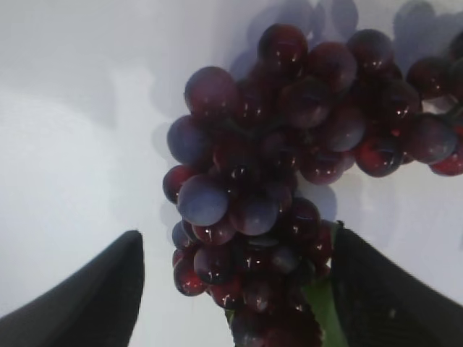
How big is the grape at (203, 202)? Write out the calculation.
Actual size ≈ 1.8 cm
Edge pixels: (184, 183), (220, 219)
Size in the image = √((220 - 184)² + (219 - 183)²) = 51 px
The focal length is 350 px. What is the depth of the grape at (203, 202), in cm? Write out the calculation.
Distance = focal length · actual size / size in the image = 350 · 1.8 / 51 = 12.4 cm
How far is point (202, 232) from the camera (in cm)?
13.6
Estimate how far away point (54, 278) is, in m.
0.206
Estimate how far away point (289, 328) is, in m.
0.147
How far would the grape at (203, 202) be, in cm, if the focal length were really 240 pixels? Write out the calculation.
Distance = focal length · actual size / size in the image = 240 · 1.8 / 51 = 8.5 cm
